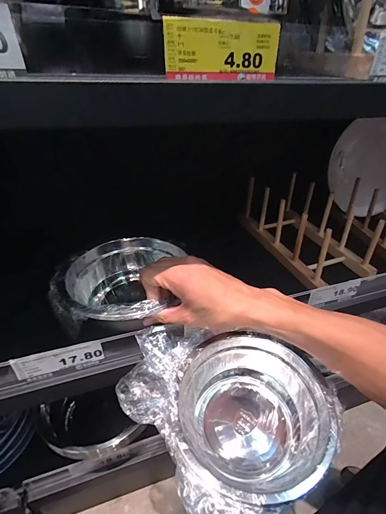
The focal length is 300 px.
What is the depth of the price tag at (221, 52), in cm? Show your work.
Edge pixels: (163, 46), (278, 50)
Actual size ≈ 8.8 cm
Apparent size = √((278 − 163)² + (50 − 46)²) = 115 px
Depth = focal length × actual size ÷ apparent size = 300 × 8.8 ÷ 115 = 23.0 cm
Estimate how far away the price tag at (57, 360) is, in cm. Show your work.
Edge pixels: (13, 372), (103, 350)
Actual size ≈ 10.6 cm
Apparent size = √((103 − 13)² + (372 − 350)²) = 93 px
Depth = focal length × actual size ÷ apparent size = 300 × 10.6 ÷ 93 = 34.2 cm
